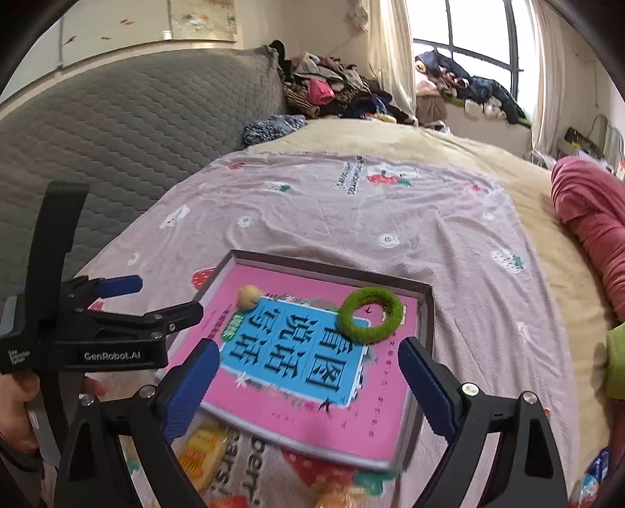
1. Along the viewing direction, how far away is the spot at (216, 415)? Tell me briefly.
Roughly 219 mm.
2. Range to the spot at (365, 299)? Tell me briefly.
I'd estimate 299 mm.
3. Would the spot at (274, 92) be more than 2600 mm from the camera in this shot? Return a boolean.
false
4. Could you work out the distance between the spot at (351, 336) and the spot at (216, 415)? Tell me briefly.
Roughly 182 mm.
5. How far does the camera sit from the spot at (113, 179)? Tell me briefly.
Roughly 500 mm.
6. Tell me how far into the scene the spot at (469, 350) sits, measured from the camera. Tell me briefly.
240 mm, roughly.
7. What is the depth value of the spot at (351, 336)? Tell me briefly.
About 270 mm.
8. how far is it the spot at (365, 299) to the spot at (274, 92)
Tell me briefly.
My estimate is 1487 mm.
